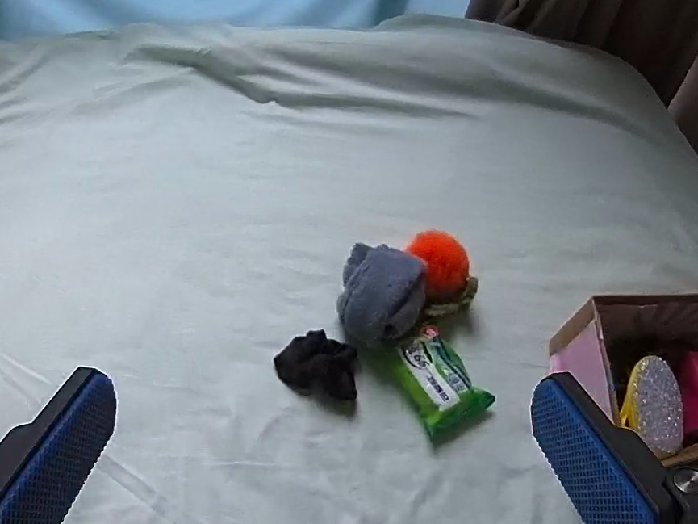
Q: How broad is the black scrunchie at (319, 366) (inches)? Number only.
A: 2.9
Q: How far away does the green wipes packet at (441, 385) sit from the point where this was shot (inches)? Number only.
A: 17.2
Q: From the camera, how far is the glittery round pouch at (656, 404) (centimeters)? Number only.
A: 38.7
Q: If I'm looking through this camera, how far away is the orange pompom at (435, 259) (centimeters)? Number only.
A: 48.1
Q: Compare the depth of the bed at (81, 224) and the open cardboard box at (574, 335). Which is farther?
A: bed
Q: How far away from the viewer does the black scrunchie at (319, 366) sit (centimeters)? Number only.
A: 43.5
